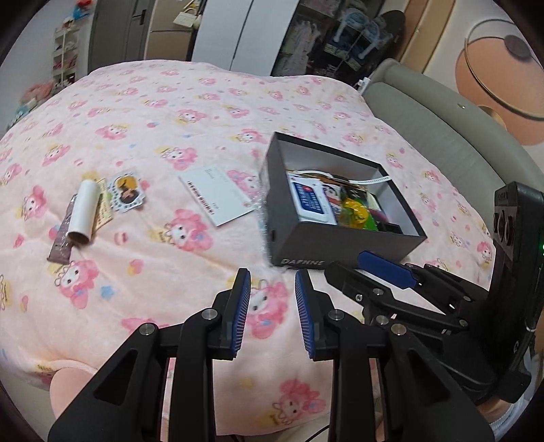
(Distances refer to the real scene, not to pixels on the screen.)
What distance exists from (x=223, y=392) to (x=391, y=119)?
138.6 cm

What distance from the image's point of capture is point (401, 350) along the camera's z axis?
0.052 m

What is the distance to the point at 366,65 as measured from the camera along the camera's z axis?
1575 mm

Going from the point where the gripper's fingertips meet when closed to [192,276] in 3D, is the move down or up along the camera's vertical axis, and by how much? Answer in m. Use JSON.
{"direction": "down", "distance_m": 0.037}

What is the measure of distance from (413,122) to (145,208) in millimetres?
1268

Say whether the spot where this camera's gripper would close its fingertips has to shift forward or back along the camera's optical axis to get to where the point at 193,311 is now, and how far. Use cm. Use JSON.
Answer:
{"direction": "forward", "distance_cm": 9.7}

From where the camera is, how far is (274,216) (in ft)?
1.063

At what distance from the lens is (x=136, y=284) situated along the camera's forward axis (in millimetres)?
221

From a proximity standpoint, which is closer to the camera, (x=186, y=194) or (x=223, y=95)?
(x=186, y=194)

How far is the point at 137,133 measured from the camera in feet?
1.340

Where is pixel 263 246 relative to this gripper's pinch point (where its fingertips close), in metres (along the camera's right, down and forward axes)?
(-0.009, 0.004, 0.198)

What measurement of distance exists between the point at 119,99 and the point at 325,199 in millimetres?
750

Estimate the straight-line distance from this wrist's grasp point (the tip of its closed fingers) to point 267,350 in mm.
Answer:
161

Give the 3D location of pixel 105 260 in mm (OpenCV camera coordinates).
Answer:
(-228, 53, 220)

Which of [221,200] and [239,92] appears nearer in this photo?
[221,200]

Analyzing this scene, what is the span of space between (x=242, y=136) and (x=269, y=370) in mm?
519

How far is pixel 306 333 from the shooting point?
0.077 meters

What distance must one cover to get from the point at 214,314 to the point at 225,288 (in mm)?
198

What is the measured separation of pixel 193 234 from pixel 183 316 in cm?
12.4

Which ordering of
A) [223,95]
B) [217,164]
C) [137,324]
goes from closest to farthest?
[137,324] < [217,164] < [223,95]

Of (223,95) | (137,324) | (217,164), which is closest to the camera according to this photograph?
(137,324)

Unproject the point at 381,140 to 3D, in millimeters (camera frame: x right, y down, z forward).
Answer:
(466, -337, 731)

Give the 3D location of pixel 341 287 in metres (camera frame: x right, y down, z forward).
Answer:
(0.051, 0.046, 0.137)

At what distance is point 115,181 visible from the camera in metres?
0.299

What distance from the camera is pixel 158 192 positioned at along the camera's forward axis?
1.062 feet

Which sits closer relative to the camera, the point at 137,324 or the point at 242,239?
the point at 137,324

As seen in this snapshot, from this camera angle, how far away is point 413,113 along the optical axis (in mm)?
869
